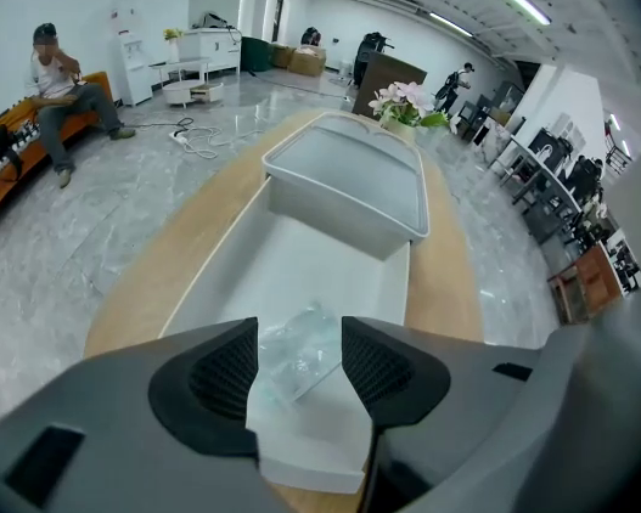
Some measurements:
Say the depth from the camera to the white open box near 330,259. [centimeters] The white open box near 330,259 sits about 23.0 cm away.
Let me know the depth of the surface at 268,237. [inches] The surface at 268,237 sits about 8.7 in away.
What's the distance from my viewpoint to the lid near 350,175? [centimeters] The camera is 20.8 cm from the lid near 350,175.
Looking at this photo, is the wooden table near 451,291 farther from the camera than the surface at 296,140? yep
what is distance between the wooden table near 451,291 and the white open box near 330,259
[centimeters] Estimated: 21.8 cm.
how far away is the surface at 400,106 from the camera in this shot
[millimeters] Estimated at 392 mm.
